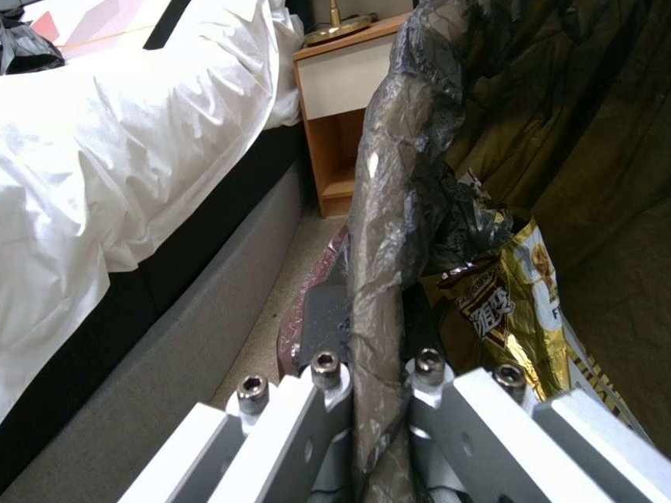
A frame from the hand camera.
Which one's further back, the point at column 257, row 26 or the point at column 186, row 189? -> the point at column 257, row 26
Work out how far the point at column 5, row 226 is from the camera's viewpoint. Roughly is fine. -> 427 mm
What's the distance to the point at column 73, row 260 from the camera position? Roughly is fine. -> 479 mm
Depth of the point at column 29, row 249 from the viewer? Roughly is fine. -> 444 mm
Find the depth of the point at column 228, row 224. Roughly is fine. -> 1006 mm
What's the depth of the point at column 163, row 24 in this frame? Roughly is fine. -> 832 mm
Distance of the point at column 257, row 26 relative to the point at column 73, row 260? Roughly is fine. -> 607 mm
